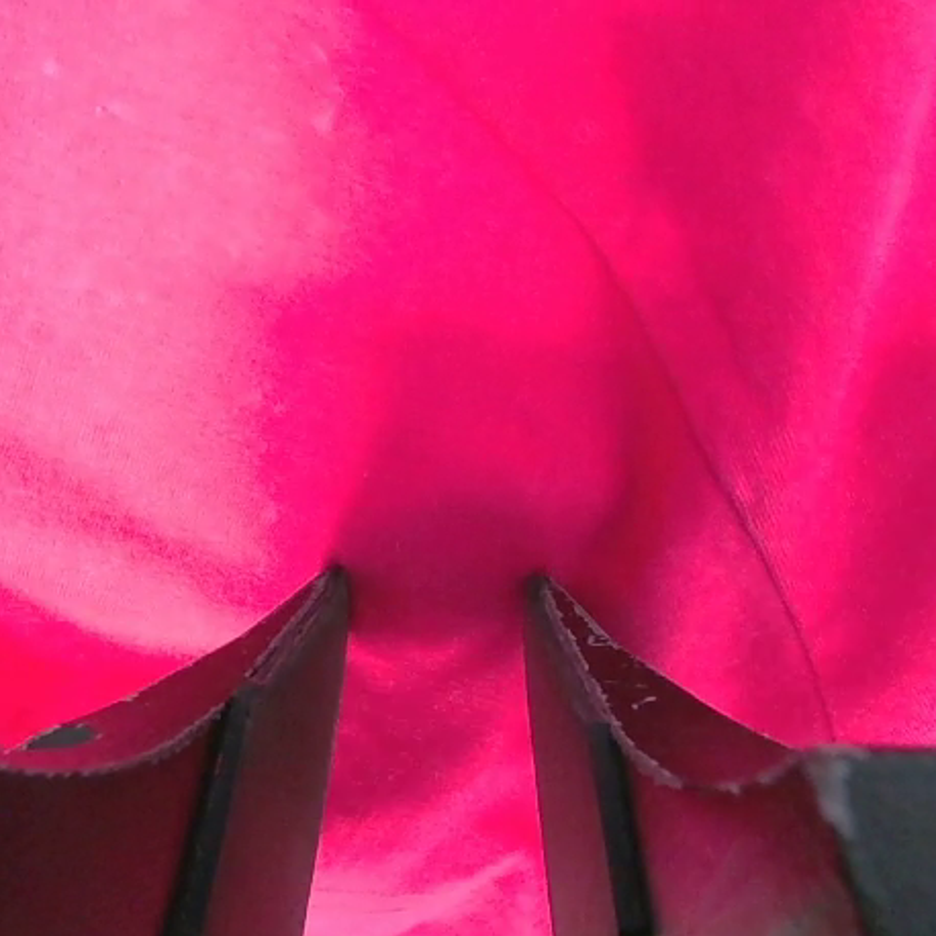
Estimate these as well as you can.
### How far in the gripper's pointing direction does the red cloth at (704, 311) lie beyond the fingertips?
I'd say 1.6 centimeters.

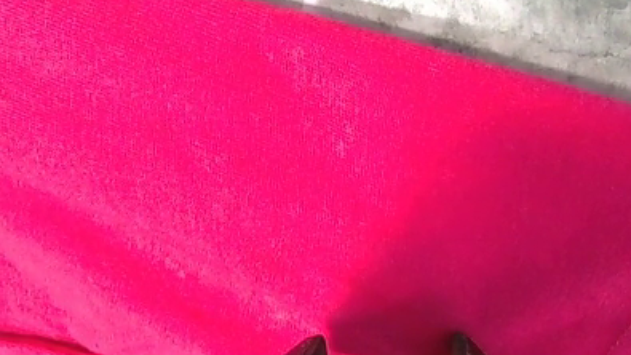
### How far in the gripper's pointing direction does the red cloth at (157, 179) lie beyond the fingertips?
I'd say 1.1 centimeters.

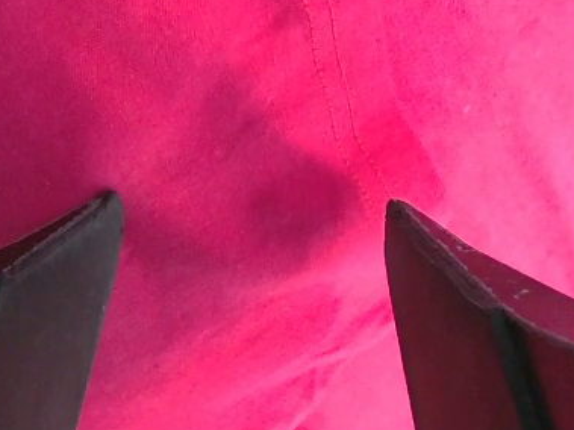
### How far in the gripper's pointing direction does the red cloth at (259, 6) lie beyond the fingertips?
I'd say 3.7 centimeters.

